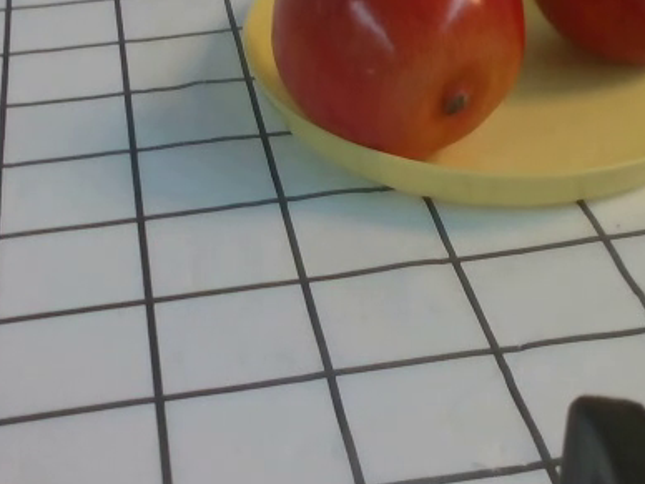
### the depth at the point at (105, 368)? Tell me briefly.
Estimated at 273mm.

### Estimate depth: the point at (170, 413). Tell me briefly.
Close to 262mm.

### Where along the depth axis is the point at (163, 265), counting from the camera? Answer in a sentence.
It's 304mm away.

